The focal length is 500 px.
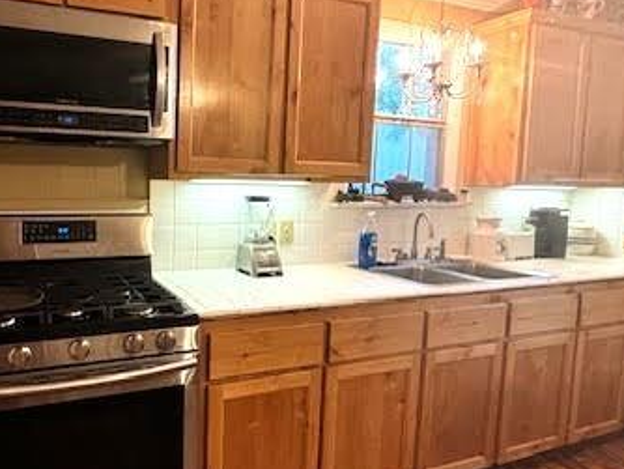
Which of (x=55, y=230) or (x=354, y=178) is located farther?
(x=354, y=178)

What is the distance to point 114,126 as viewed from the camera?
163cm

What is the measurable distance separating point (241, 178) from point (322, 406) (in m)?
0.97

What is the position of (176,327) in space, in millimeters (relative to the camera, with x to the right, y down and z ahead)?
(-444, 299, 1555)

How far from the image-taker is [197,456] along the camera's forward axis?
1.67 m

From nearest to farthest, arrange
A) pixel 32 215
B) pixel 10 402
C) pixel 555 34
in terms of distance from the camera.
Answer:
pixel 10 402 < pixel 32 215 < pixel 555 34

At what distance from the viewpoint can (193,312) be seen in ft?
5.25

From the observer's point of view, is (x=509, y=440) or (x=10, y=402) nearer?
(x=10, y=402)

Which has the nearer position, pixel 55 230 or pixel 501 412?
pixel 55 230

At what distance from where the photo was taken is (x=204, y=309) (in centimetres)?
168

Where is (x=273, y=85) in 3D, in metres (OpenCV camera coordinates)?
(-0.18, -0.61, 2.05)

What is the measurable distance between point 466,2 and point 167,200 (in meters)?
2.14

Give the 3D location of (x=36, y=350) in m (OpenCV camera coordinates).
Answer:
(-0.80, 0.33, 1.31)

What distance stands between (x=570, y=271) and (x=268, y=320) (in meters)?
1.85

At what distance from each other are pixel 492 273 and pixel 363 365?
1.14 metres

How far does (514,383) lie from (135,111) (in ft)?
6.91

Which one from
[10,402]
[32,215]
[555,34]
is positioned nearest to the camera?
[10,402]

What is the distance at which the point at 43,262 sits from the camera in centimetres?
180

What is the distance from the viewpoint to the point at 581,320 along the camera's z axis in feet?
9.26

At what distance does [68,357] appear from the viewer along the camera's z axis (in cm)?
136

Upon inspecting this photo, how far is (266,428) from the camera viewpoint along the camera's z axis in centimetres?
185

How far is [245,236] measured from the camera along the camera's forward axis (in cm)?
240

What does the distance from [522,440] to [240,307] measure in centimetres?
170
